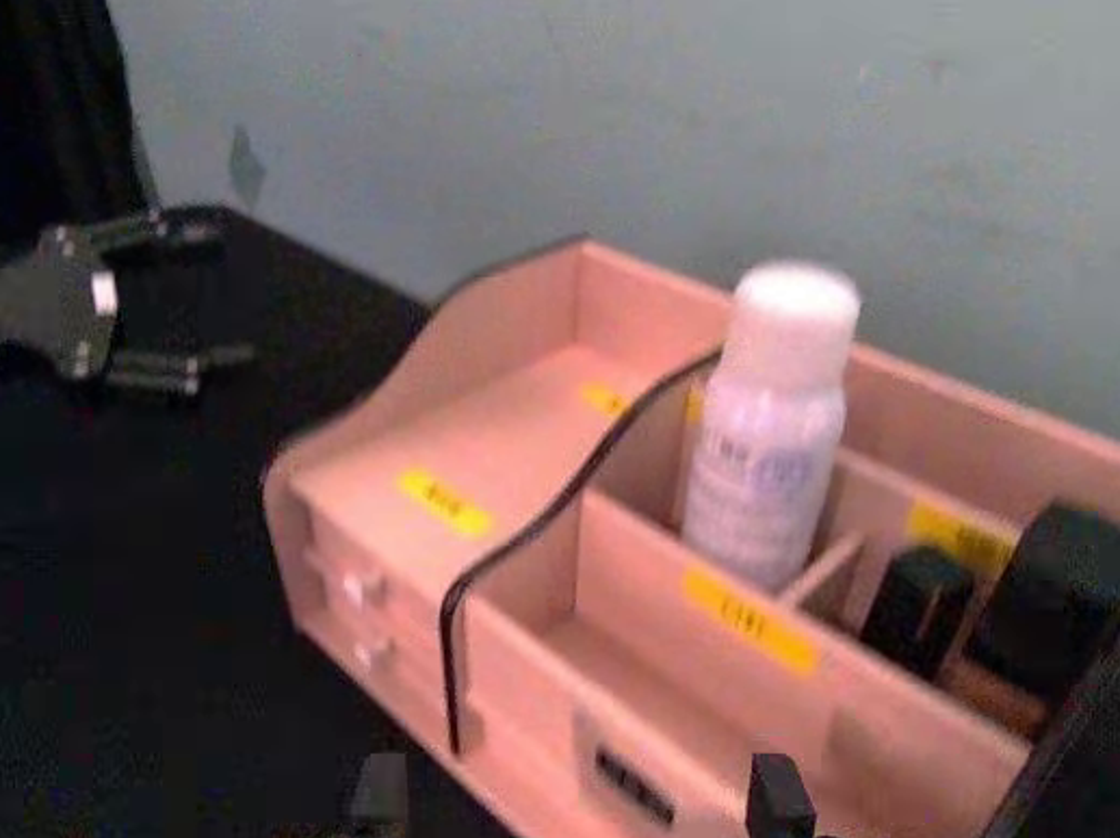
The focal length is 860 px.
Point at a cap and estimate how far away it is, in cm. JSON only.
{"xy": [791, 332], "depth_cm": 23.3}
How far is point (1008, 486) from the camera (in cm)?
30.6
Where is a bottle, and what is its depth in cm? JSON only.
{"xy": [772, 403], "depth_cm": 24.6}
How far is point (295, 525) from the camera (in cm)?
35.9
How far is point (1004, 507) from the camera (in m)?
0.311
